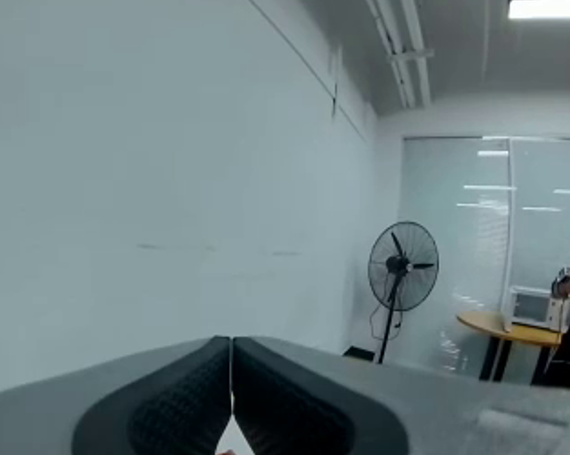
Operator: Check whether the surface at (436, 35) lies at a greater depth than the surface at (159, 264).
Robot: Yes
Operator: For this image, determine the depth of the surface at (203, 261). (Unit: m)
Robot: 0.901
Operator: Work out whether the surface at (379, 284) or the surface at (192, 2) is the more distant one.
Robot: surface at (379, 284)
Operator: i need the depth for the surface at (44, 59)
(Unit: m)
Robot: 0.391
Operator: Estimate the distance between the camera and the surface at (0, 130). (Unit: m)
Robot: 0.348
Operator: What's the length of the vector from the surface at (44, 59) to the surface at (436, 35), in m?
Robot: 3.632
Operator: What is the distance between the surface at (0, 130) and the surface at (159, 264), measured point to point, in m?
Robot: 0.539
